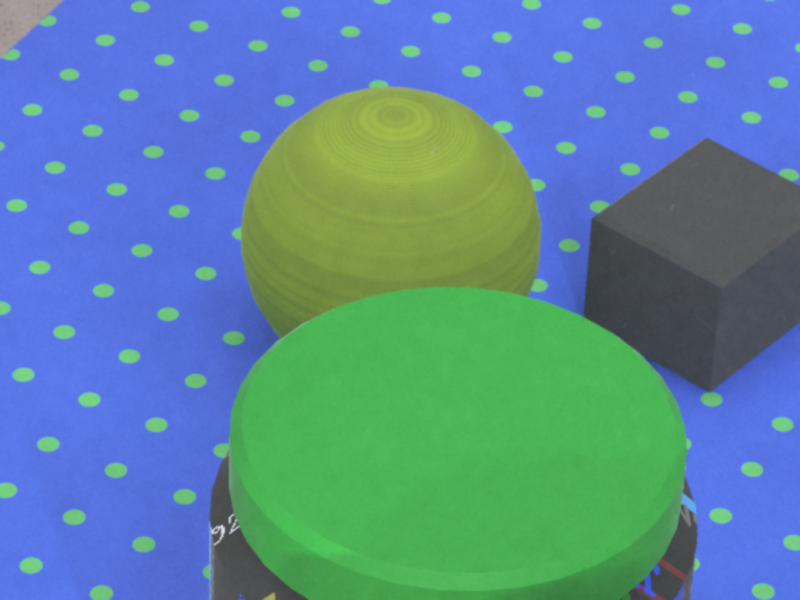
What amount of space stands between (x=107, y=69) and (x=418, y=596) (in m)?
0.356

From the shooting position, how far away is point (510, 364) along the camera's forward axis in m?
0.602

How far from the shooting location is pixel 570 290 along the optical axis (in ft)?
2.728

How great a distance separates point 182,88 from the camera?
2.916 feet

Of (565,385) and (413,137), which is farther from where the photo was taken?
(413,137)

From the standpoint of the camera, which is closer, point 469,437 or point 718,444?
point 469,437

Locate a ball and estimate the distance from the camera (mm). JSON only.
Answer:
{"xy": [386, 206], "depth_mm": 758}

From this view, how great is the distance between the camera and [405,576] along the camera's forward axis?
562 mm

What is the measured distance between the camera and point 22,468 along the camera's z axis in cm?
77.7

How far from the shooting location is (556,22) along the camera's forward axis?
0.917m

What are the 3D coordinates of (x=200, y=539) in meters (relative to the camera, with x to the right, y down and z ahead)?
(-0.043, 0.051, 0.761)

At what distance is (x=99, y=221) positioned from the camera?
846mm

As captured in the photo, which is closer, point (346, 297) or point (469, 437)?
point (469, 437)

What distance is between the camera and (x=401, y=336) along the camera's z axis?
60.6 cm

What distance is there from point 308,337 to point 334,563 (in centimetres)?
5.4

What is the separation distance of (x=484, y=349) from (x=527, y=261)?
0.570 ft

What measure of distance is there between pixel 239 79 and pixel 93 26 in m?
0.044

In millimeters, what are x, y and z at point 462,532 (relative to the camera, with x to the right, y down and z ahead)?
(10, 37, 569)
